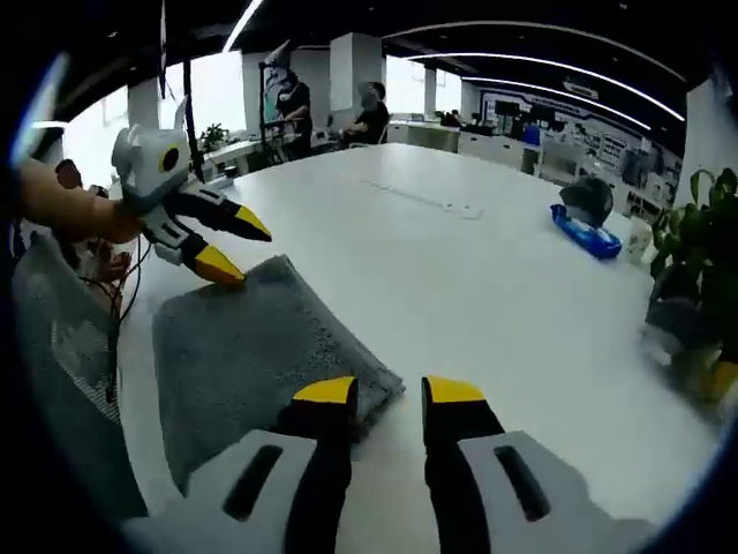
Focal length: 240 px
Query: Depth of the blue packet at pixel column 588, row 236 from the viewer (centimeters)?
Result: 32.5 cm.
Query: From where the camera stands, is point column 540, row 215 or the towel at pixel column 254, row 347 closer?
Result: The towel at pixel column 254, row 347.
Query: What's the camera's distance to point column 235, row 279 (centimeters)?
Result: 19.3 cm.
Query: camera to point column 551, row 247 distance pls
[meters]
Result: 0.333 m.
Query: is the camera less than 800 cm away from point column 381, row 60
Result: Yes.
